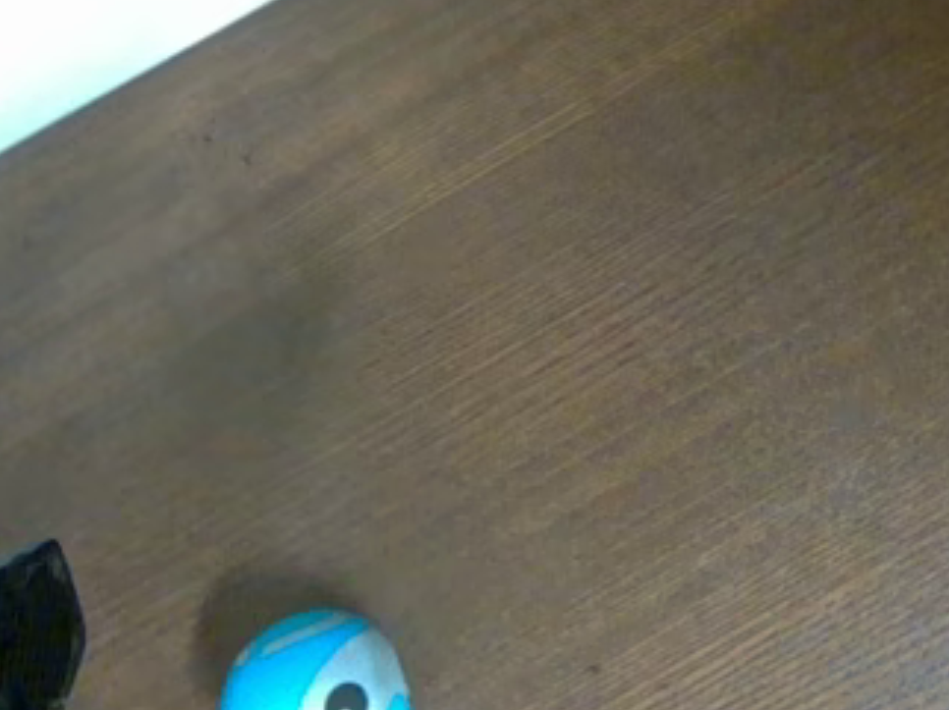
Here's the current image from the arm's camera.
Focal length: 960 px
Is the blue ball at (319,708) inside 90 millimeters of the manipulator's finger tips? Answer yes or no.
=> No
